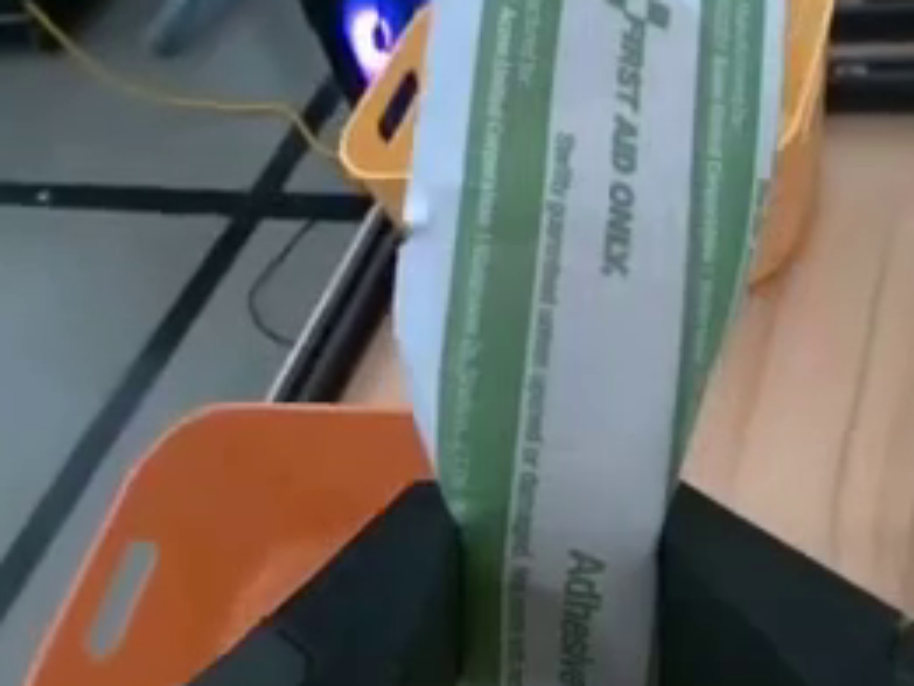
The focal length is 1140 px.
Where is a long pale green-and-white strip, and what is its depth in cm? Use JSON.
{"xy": [583, 299], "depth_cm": 9.5}
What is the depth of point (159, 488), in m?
0.418
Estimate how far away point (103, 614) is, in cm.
39.5
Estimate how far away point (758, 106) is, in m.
0.096
